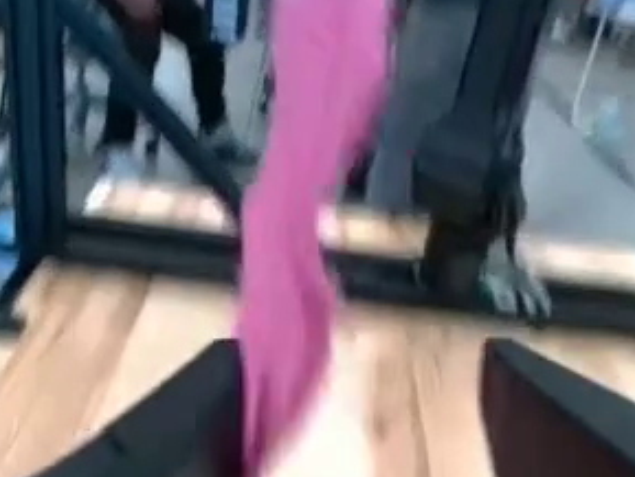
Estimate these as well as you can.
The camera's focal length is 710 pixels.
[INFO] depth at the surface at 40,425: 44.6 cm
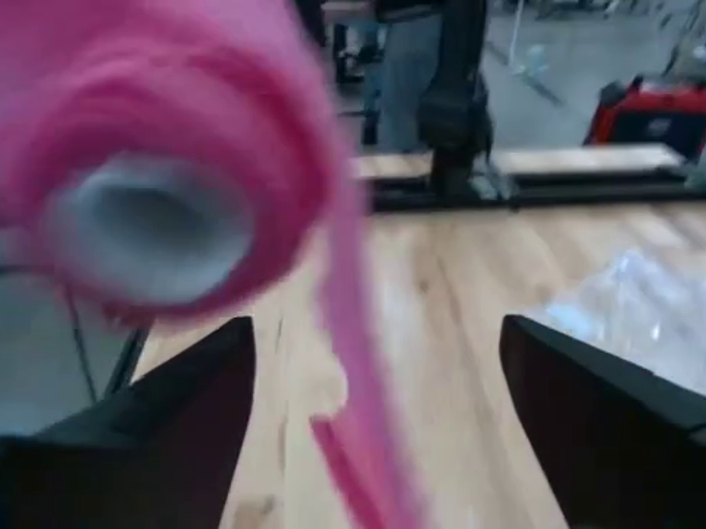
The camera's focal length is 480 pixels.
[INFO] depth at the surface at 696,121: 236.2 cm
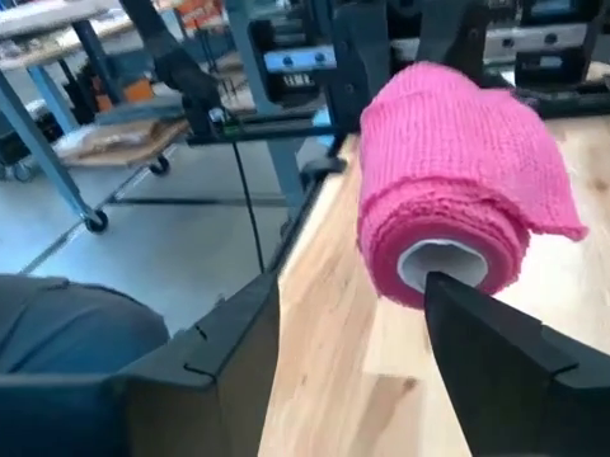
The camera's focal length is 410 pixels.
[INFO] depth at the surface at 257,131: 67.0 cm
